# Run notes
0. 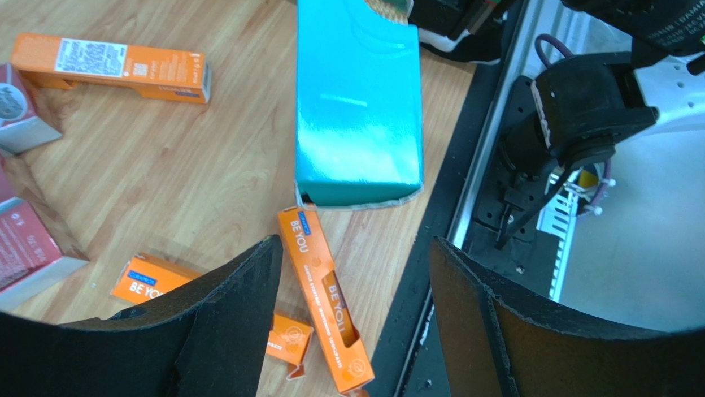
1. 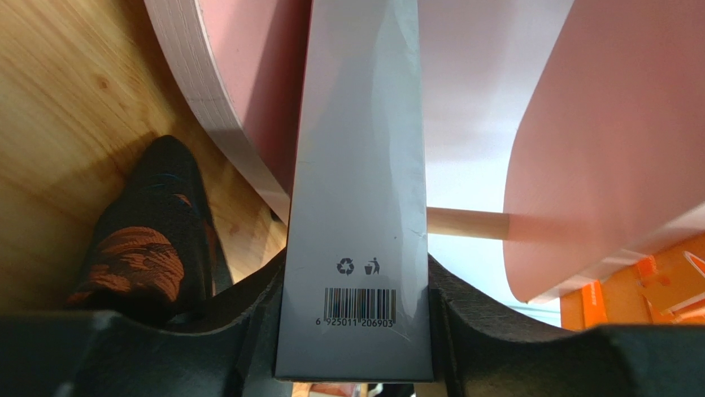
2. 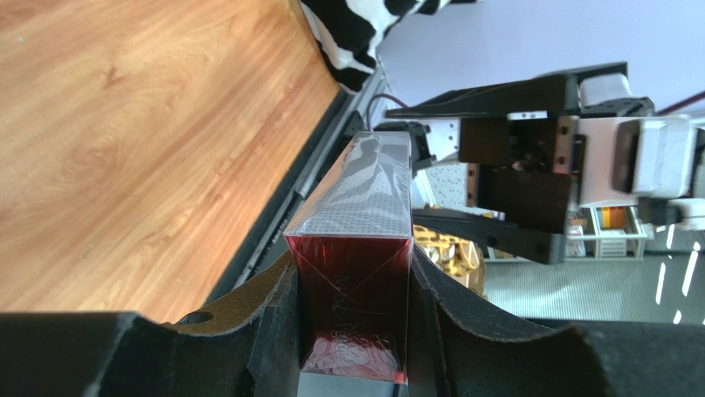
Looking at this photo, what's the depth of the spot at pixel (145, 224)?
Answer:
Approx. 32.3 cm
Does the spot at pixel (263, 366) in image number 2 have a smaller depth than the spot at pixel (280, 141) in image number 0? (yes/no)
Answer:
Yes
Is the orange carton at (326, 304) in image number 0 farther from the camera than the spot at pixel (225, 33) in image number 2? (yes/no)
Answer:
No
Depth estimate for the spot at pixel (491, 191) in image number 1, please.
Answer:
Approx. 58.6 cm
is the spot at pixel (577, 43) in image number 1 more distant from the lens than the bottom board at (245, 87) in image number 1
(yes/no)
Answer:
Yes
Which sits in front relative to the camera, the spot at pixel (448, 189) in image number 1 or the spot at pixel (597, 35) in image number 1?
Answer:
The spot at pixel (597, 35) in image number 1
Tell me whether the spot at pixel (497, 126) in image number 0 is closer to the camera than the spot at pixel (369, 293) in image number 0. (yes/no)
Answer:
No
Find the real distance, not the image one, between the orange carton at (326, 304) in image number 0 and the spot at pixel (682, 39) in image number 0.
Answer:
Approx. 28.6 cm
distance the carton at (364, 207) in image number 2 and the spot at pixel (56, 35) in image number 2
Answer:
Approx. 29.9 cm
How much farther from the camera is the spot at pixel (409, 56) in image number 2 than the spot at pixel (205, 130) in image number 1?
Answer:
68.6 cm
